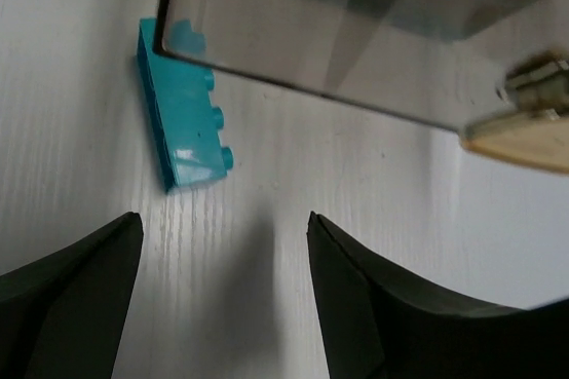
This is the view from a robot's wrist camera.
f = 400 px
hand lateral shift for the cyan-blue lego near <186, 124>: 1.3 cm to the left.
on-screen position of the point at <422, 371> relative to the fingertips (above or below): Below.
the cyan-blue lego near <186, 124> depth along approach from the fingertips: 2.4 cm.
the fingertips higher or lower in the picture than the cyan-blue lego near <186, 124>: Lower.
